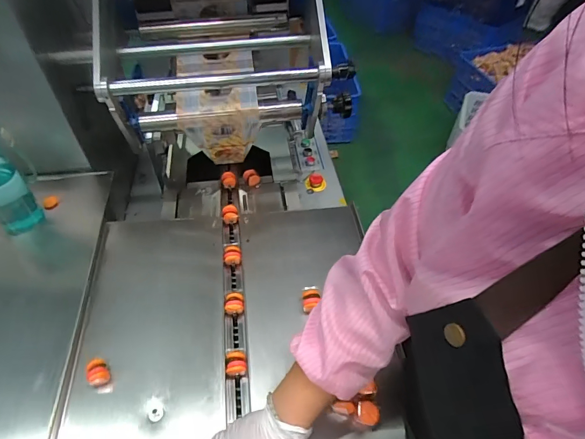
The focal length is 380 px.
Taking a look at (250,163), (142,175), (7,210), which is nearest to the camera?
(7,210)

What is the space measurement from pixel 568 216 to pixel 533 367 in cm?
8.9

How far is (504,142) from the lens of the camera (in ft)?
0.755

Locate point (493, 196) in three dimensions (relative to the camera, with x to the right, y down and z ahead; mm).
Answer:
(118, -14, 233)

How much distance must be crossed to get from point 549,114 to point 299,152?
93.8 cm

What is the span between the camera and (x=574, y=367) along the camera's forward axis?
216 millimetres

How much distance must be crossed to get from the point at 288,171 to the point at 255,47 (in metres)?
0.398

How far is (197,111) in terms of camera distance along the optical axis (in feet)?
2.196

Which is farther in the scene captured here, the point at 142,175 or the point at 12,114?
the point at 142,175

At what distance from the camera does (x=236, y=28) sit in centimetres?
75.7

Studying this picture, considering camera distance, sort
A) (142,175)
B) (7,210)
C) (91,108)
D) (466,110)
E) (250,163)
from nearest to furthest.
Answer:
(7,210) → (91,108) → (250,163) → (142,175) → (466,110)

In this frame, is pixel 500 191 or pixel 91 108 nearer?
pixel 500 191

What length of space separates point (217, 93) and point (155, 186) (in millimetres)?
479

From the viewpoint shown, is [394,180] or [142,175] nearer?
[142,175]

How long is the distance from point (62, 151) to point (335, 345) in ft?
2.217

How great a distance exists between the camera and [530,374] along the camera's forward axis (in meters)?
0.233

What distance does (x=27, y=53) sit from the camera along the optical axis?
60.6 cm

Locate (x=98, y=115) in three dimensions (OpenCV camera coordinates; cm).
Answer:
(-41.3, -22.0, 76.6)

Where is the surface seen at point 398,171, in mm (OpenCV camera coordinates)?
(593, -274, 2198)

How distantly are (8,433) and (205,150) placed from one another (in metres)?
2.057

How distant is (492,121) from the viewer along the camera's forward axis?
0.265 meters

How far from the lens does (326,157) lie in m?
1.059

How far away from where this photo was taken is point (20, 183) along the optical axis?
637 millimetres
